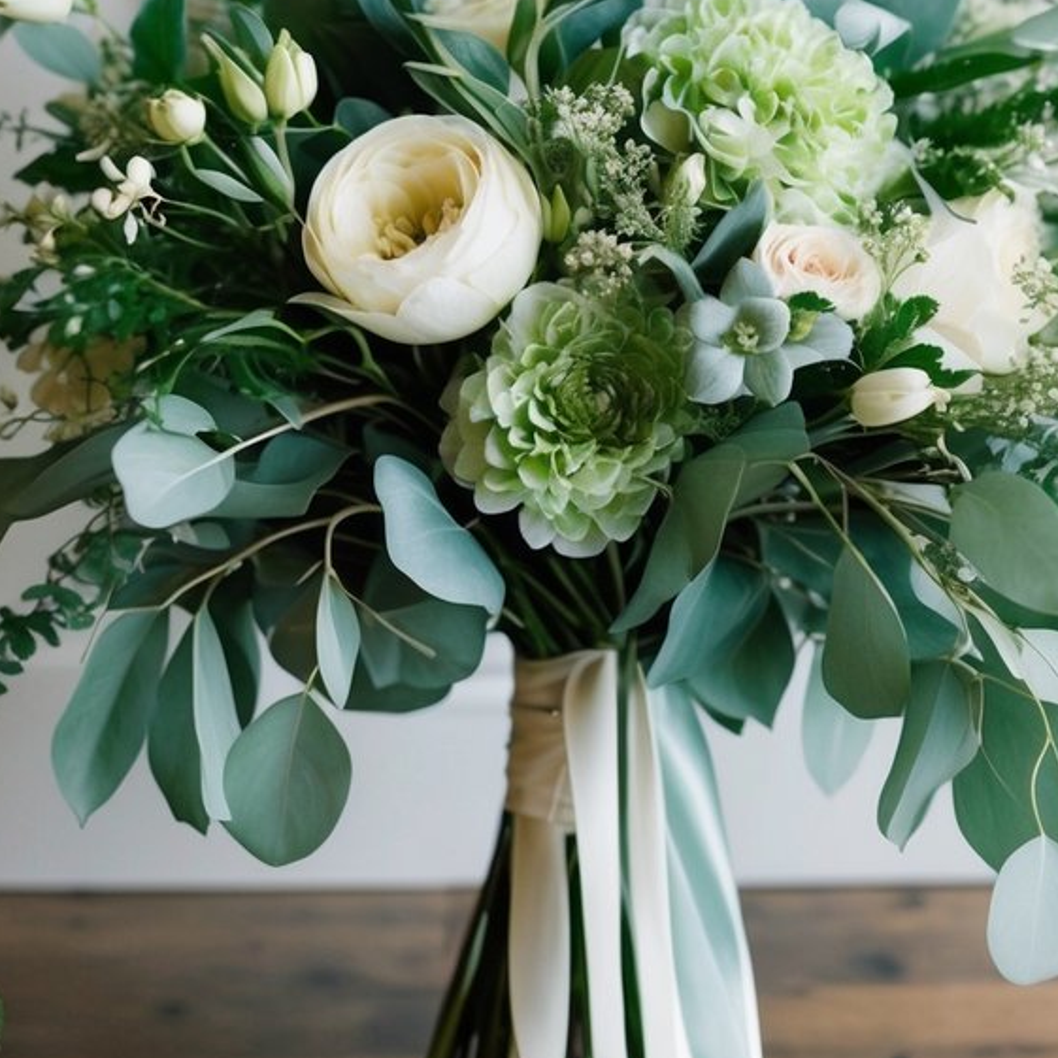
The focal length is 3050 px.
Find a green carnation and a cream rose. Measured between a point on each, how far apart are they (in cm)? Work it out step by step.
Green carnation: at (572, 415), depth ≈ 92.9 cm
Cream rose: at (423, 231), depth ≈ 94.1 cm
Difference across the image ≈ 7.4 cm
Depth difference = 94.1 - 92.9 = 1.2 cm
Total distance = √(difference across the image² + depth difference²) = √(7.4² + 1.2²) = 7.5 cm
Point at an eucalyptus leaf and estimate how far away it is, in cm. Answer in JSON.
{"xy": [110, 710], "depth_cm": 98.5}
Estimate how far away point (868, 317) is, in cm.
94.0
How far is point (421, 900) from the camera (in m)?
1.361
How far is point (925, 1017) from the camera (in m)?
1.269
